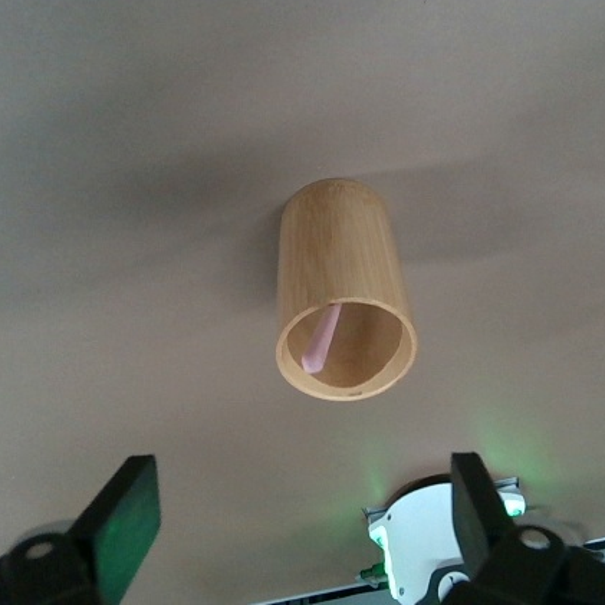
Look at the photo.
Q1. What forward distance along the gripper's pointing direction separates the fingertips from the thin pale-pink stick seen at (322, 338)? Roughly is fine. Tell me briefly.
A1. Estimated 18 cm.

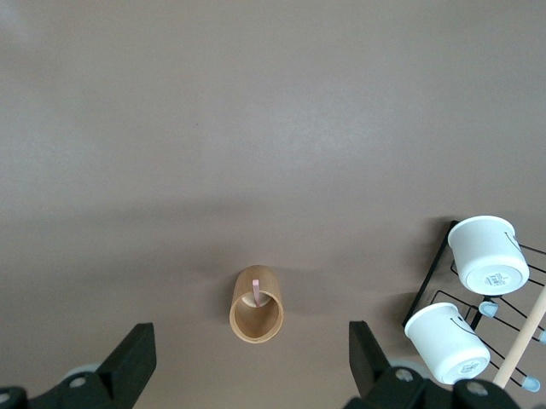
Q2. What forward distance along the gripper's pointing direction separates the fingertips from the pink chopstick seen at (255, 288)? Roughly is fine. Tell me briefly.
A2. Estimated 31 cm.

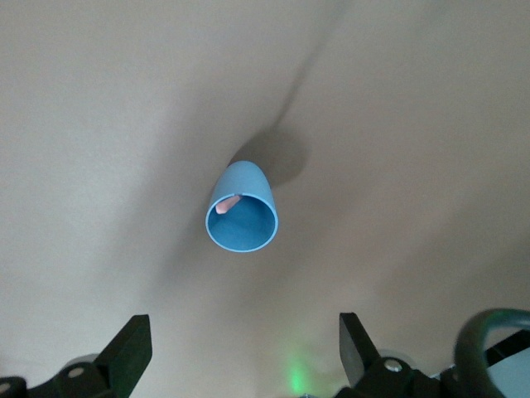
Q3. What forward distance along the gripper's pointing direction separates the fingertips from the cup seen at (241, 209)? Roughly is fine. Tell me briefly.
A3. Estimated 25 cm.

